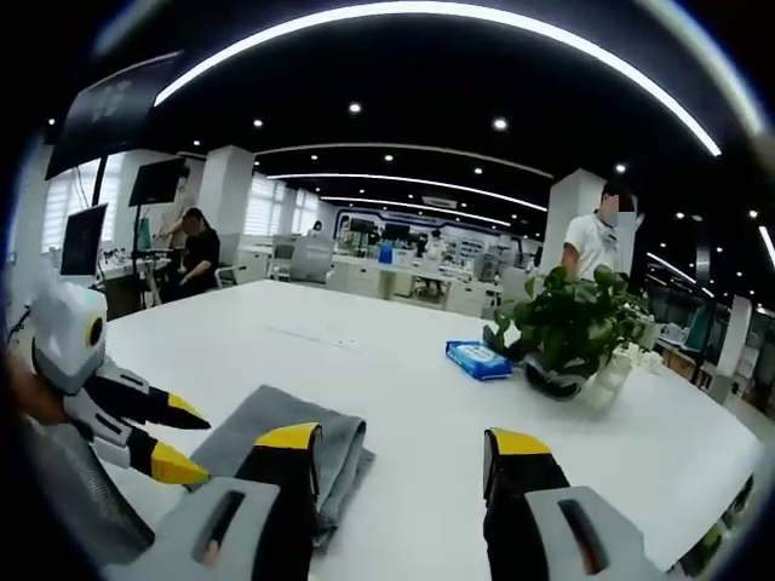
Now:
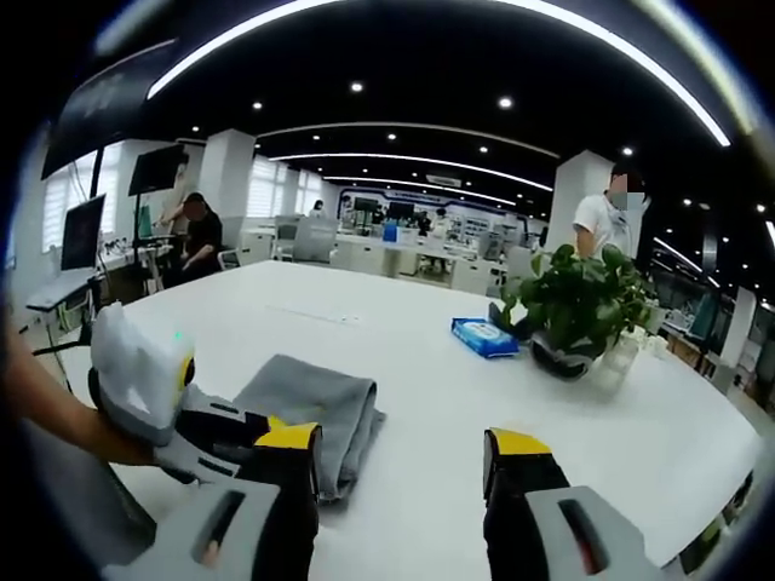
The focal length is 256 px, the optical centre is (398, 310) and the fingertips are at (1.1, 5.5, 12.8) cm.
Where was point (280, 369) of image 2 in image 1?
[265, 402]
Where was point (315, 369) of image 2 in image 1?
[301, 404]
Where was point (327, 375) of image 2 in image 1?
[314, 411]
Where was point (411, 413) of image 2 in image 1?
[403, 441]
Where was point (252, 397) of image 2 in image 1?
[235, 430]
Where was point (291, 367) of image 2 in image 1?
[276, 400]
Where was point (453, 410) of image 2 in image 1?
[446, 433]
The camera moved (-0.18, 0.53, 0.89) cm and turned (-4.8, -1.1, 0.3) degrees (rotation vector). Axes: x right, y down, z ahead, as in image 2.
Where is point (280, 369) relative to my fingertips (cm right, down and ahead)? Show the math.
In image 1: (265, 402)
Lens distortion: too large to triangulate
Depth by eye ≈ 31.9 cm
Right of the camera ≈ -16.3 cm
Down from the camera ≈ 8.2 cm
From the fingertips = (right, down, depth) - fingertips = (-16.3, 8.2, 31.9) - (1.1, 5.5, 12.8) = (-17.4, 2.7, 19.1) cm
Is that point where the fingertips would close? no
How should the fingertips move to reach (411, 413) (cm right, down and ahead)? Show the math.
In image 1: (403, 441)
Lens distortion: small
With the camera's turn undone = (403, 441) rotated by (4.8, 1.1, -0.3) degrees = (408, 415)
Shift in x = 408 - 411 = -3 px, too small to triangulate
Depth by eye ≈ 34.6 cm
Right of the camera ≈ 1.8 cm
Down from the camera ≈ 14.8 cm
From the fingertips = (right, down, depth) - fingertips = (1.8, 14.8, 34.6) - (1.1, 5.5, 12.8) = (0.7, 9.3, 21.8) cm
Is that point where the fingertips would close? no
